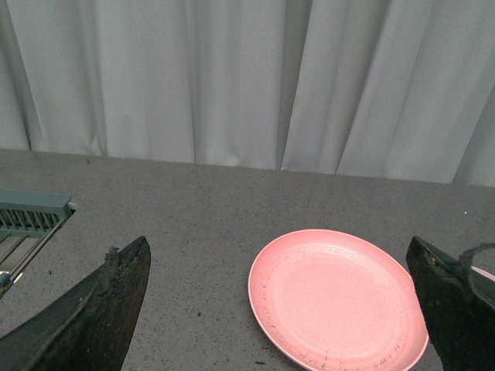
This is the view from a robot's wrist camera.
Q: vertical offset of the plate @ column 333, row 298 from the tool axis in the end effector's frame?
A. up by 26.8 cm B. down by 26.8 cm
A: B
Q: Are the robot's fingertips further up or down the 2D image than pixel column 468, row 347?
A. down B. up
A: B
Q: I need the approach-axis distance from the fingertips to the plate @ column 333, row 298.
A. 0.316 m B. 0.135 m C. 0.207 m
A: C
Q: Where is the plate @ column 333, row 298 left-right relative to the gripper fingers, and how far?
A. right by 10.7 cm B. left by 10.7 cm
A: A
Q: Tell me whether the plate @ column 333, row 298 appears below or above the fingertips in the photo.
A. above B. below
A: B
